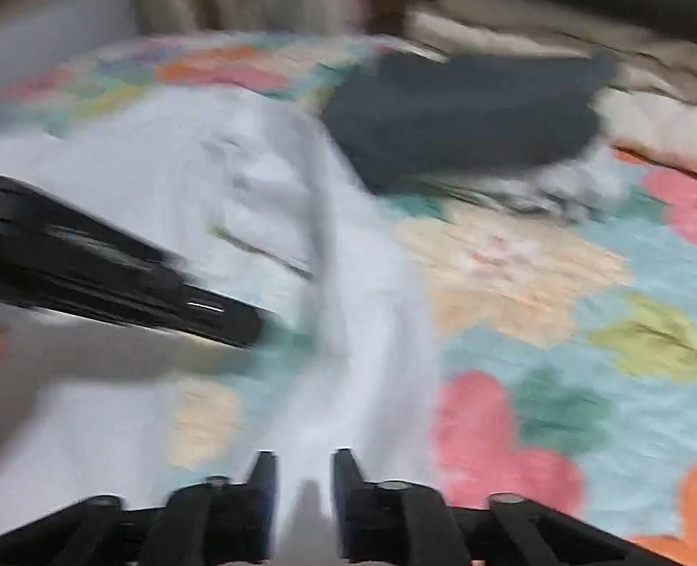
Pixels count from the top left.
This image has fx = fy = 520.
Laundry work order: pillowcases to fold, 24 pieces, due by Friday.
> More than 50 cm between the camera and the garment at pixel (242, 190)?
Nope.
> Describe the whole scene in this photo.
A colorful cloth-covered surface, possibly a bed, has white fabric spread over it and a dark folded or bunched cloth farther back. Black gripper jaws show at the bottom edge, and another black mechanical part reaches in from the left. The picture is somewhat blurry.
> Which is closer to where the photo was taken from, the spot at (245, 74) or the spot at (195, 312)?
The spot at (195, 312).
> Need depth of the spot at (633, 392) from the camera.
About 20.1 cm.
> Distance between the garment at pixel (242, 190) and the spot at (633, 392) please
About 26.9 cm.
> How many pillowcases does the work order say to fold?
24 pieces
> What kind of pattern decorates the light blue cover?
It has a pattern of large, multicolored flowers.
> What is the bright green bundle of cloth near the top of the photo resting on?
The bundle is dark grey rather than bright green, and it rests on top of other fabric on the bedspread-like cover.
